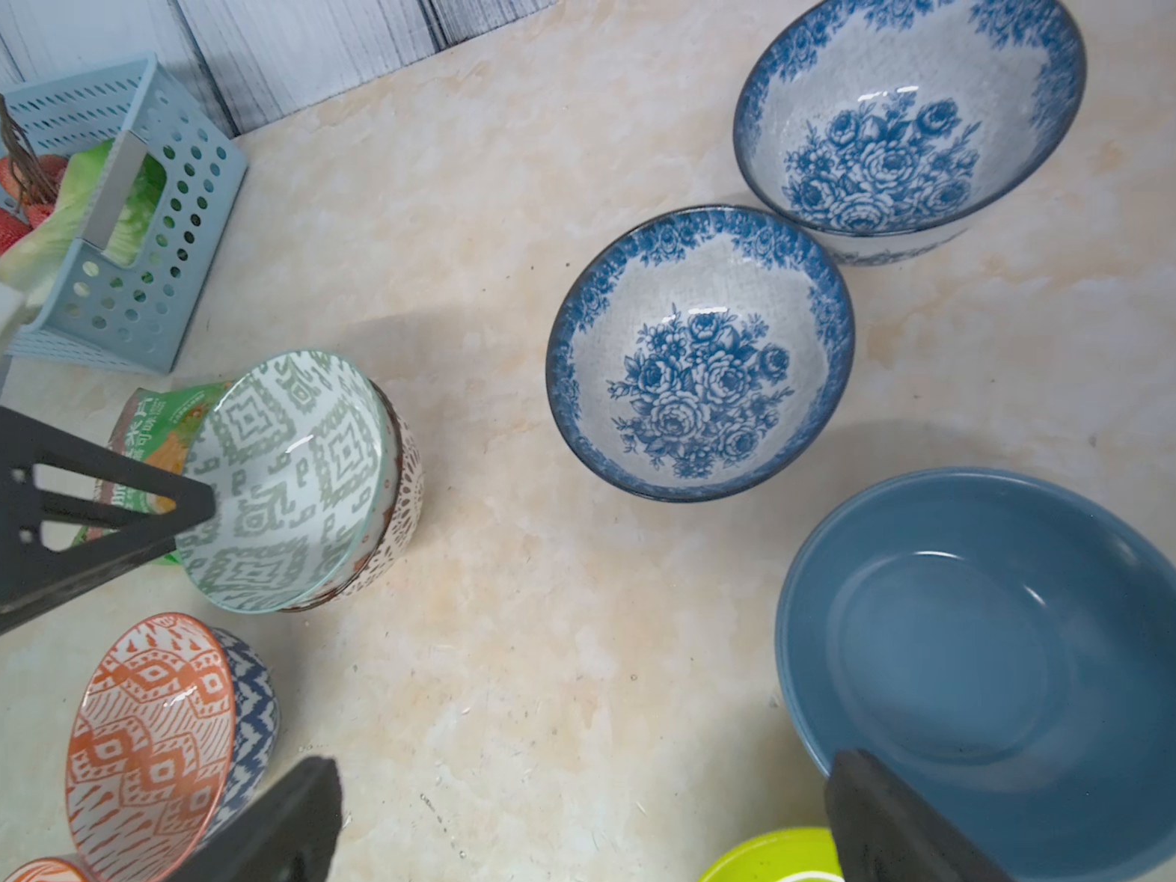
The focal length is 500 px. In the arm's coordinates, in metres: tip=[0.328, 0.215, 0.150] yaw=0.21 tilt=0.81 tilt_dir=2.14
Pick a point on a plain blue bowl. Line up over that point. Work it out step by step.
Plain blue bowl: at (1008, 675)
Spot straight below the gripper: (688, 682)
Error right in the image ≈ 0.114 m
Error up in the image ≈ 0.007 m
Image right, in the arm's axes = (cos(yaw), sin(yaw)) = (cos(0.21), sin(0.21)) = (0.978, 0.208)
Image up, in the arm's axes = (-sin(yaw), cos(yaw)) = (-0.208, 0.978)
Move = error right · image right + error up · image up = 0.114 · (0.978, 0.208) + 0.007 · (-0.208, 0.978) = (0.110, 0.031) m
Goal = tip + move = (0.328, 0.215) + (0.110, 0.031) = (0.438, 0.246) m
Length of the move = √(0.110² + 0.031²) = 0.114 m
Lined up to begin with (within 0.02 m)? 0.114 ≥ 0.02, so no
